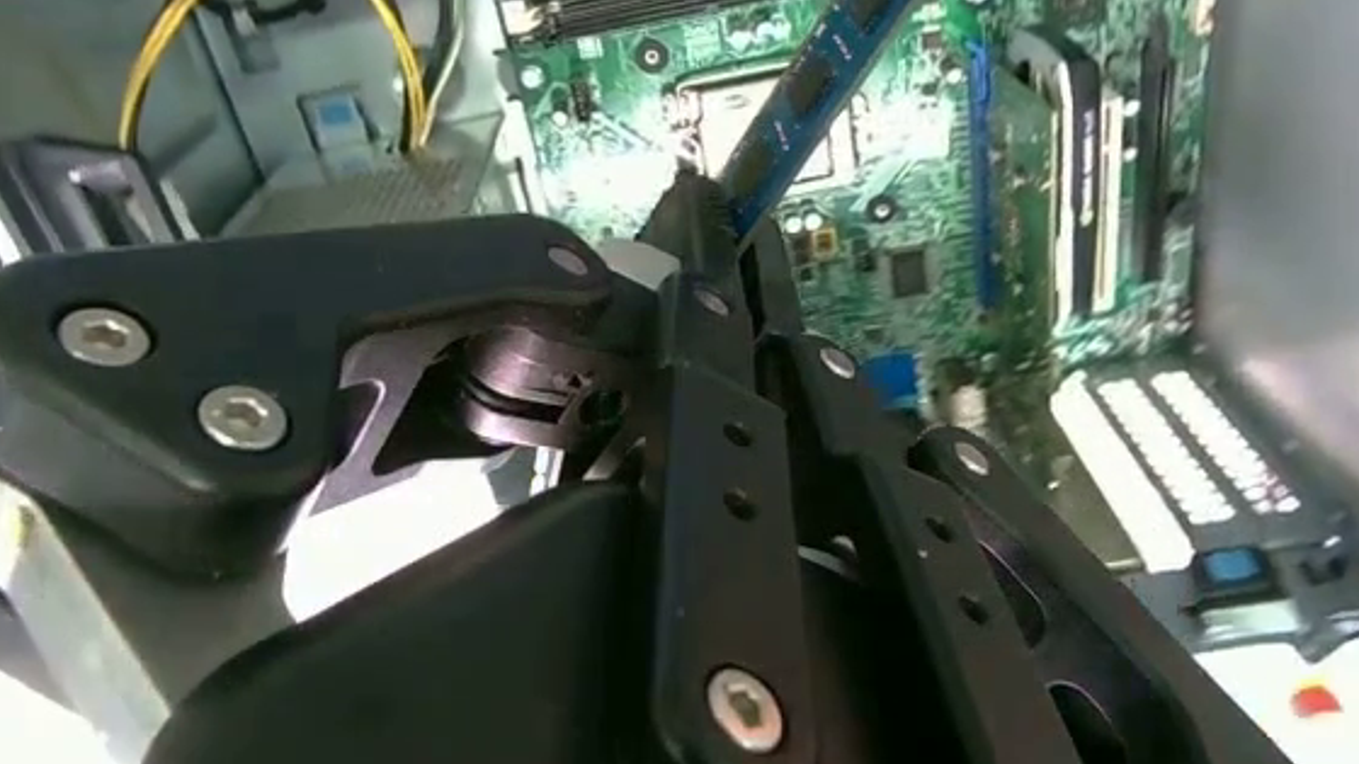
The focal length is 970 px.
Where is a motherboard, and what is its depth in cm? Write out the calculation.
Pixel: (988, 214)
Endpoints: (504, 28), (1201, 105)
Apparent size = √((1201 - 504)² + (105 - 28)²) = 701 px
Actual size ≈ 25.1 cm
Depth = focal length × actual size / apparent size = 970 × 25.1 / 701 = 34.7 cm
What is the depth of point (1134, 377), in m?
0.392
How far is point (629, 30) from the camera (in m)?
0.334
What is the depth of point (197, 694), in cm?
5.9
